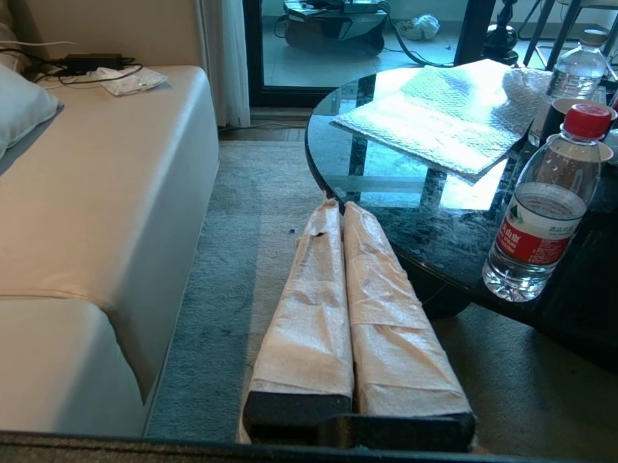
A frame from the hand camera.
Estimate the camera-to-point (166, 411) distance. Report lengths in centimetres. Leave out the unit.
80.5
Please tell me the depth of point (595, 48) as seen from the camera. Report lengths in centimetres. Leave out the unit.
66.3
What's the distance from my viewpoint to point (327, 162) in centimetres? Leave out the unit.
71.4
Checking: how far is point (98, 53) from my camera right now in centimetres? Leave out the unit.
104.0
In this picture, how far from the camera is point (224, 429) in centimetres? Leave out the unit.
78.1
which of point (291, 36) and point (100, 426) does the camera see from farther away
point (291, 36)
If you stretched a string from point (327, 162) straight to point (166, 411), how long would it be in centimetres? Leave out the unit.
57.5
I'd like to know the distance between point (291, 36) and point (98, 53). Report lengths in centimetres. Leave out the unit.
204.4
